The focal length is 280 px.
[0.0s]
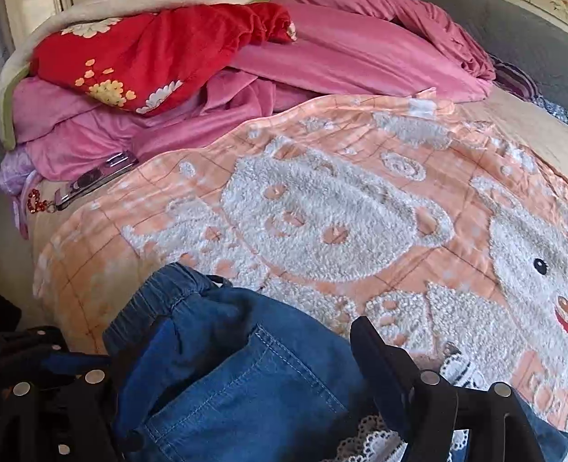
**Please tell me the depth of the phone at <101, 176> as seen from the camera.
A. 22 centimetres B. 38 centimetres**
B.

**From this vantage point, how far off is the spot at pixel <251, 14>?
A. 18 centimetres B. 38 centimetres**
B.

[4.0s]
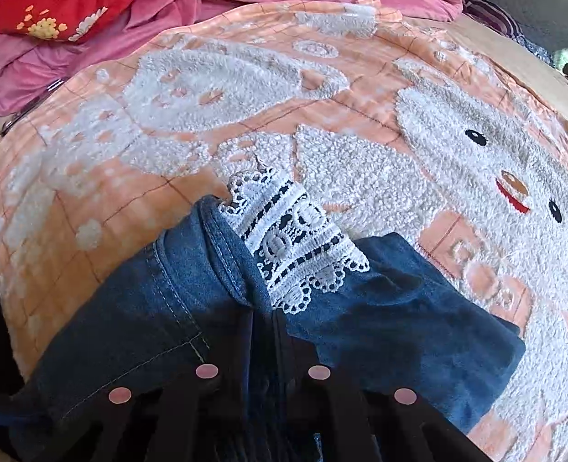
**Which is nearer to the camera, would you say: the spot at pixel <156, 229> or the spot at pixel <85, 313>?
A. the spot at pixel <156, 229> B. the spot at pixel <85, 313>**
B.

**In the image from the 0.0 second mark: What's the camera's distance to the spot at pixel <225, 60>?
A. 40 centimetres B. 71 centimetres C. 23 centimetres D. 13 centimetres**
A.

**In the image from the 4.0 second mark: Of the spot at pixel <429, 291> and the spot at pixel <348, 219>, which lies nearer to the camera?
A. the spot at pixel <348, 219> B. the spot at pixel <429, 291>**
B.

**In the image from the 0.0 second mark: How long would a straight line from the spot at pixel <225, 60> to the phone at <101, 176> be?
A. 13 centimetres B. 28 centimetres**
B.

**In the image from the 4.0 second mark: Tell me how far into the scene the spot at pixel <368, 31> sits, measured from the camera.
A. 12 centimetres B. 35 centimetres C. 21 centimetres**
B.

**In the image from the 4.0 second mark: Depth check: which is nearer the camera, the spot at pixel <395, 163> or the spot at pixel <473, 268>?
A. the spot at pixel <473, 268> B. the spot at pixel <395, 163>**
A.

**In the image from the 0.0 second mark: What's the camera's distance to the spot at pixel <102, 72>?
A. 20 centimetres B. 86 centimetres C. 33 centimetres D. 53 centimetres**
C.

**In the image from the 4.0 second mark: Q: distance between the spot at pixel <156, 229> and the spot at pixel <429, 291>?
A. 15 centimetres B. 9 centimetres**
A.

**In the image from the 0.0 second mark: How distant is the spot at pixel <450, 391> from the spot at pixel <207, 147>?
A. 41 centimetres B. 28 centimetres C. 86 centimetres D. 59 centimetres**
A.

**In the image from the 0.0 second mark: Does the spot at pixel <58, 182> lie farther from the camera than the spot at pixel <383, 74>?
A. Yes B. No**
B.

